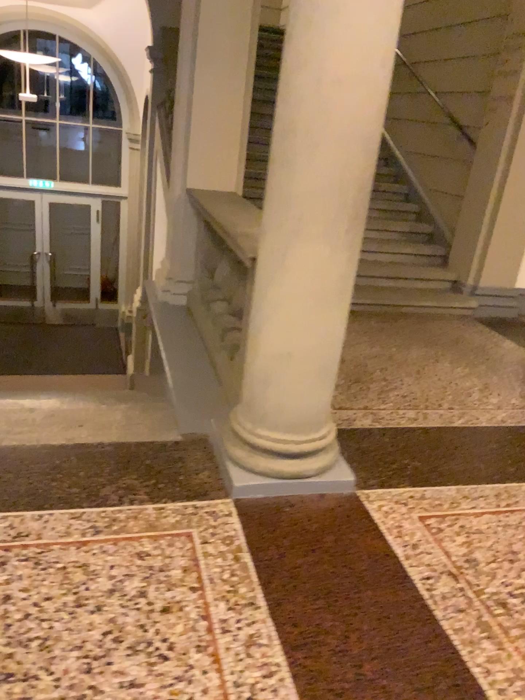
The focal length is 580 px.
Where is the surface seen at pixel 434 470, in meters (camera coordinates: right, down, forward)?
(0.79, 0.58, 2.66)

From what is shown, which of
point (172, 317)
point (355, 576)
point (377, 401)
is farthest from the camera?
point (172, 317)

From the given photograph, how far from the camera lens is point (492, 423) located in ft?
10.5

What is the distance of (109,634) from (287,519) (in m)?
0.79

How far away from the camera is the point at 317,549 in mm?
2070

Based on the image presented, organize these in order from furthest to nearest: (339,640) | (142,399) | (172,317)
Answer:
(172,317) → (142,399) → (339,640)

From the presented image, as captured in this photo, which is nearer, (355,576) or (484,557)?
(355,576)

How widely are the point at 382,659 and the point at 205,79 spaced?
371cm

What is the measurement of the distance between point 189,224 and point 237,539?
9.49 feet

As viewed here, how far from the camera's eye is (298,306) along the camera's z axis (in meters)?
2.16

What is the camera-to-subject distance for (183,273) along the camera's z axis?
4.55 meters

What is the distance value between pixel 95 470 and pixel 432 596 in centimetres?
135

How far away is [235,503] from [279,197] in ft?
3.85

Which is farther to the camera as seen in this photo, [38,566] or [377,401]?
[377,401]

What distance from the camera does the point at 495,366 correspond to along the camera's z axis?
4.05 metres

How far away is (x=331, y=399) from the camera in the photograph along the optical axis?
3115 millimetres

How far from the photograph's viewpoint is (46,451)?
2.44 metres

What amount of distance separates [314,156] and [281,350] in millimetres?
717

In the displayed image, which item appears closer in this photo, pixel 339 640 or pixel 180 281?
pixel 339 640

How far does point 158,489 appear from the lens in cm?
229

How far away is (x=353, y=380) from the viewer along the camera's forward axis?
11.5 ft

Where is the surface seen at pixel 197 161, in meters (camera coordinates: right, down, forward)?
(-0.47, -1.31, 4.22)

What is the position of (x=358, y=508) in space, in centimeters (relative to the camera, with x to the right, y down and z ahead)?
(38, 66, 232)
